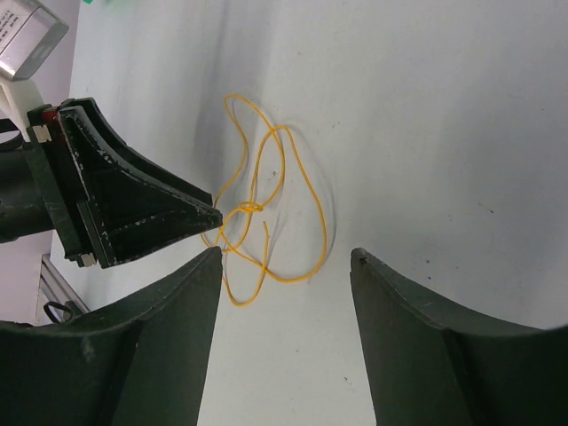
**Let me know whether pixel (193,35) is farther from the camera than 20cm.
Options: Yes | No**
Yes

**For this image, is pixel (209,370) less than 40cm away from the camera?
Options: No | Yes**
Yes

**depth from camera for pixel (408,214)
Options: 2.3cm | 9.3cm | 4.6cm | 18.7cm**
18.7cm

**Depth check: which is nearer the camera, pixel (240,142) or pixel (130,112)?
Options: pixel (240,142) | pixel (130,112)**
pixel (240,142)

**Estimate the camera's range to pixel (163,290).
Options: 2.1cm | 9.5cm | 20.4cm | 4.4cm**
9.5cm

